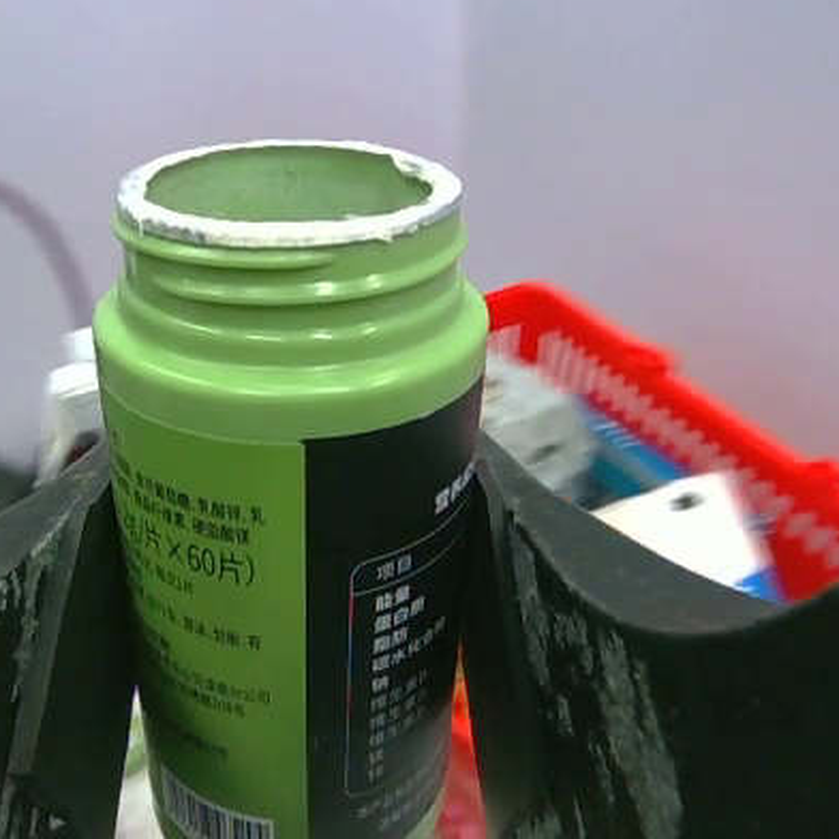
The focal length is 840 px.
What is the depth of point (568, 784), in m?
0.073
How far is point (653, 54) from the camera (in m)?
0.649
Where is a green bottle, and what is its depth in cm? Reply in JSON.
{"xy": [292, 326], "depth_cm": 8.3}
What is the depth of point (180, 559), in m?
0.096
